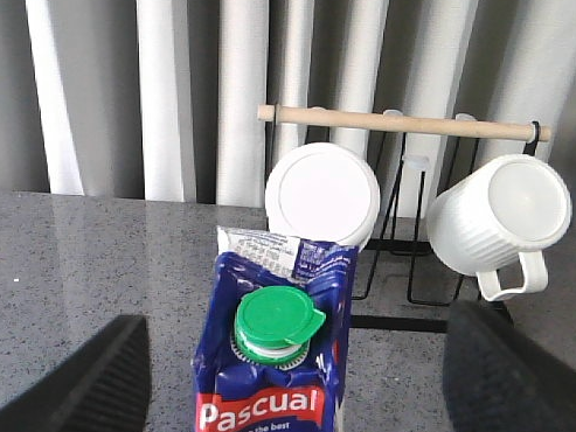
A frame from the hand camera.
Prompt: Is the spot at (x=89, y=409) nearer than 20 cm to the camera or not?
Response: Yes.

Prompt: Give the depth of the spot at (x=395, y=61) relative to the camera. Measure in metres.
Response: 0.588

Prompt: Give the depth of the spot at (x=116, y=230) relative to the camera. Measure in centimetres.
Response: 61.4

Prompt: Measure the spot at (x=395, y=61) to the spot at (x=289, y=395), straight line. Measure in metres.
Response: 0.445

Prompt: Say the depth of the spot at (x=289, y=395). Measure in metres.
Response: 0.223

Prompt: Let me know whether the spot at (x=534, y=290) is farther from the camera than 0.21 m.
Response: Yes.

